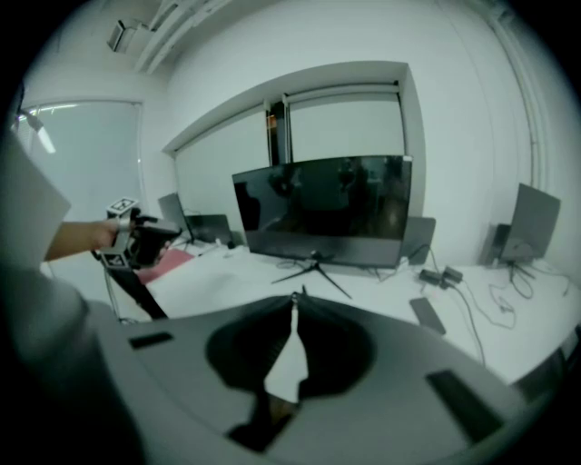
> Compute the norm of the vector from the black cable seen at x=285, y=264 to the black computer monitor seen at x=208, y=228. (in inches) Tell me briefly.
28.7 inches
